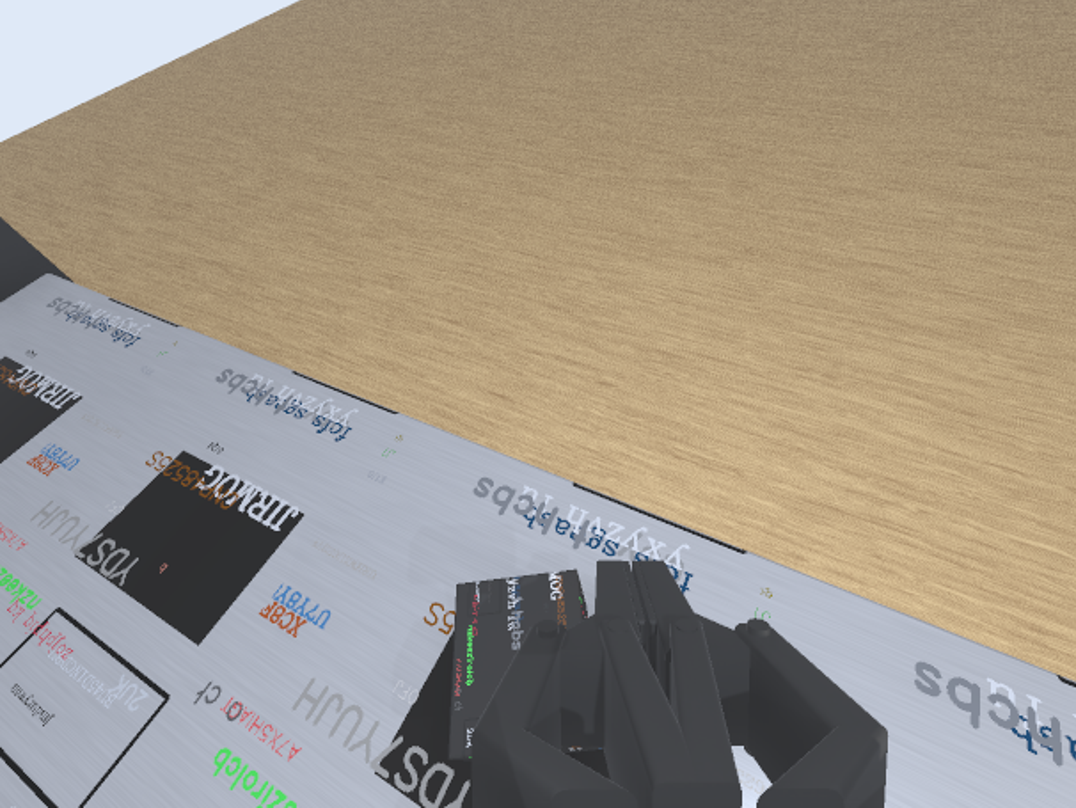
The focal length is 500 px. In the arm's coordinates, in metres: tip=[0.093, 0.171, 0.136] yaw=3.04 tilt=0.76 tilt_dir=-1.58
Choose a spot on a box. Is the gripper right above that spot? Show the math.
Box: at (498, 636)
Spot straight below the gripper: (630, 680)
Offset right in the image: about -0.059 m
Offset up in the image: about 0.010 m
Image right, in the arm's axes = (cos(yaw), sin(yaw)) = (cos(3.04), sin(3.04)) = (-0.995, 0.101)
Image up, in the arm's axes = (-sin(yaw), cos(yaw)) = (-0.101, -0.995)
Move = offset right * image right + offset up * image up = -0.059 * (-0.995, 0.101) + 0.010 * (-0.101, -0.995) = (0.058, -0.016) m
Target = tip + move = (0.093, 0.171) + (0.058, -0.016) = (0.151, 0.155) m
Length of the move = sqrt(0.058^2 + (-0.016)^2) = 0.060 m
Lined up (within 0.02 m)? 0.060 >= 0.02, so no
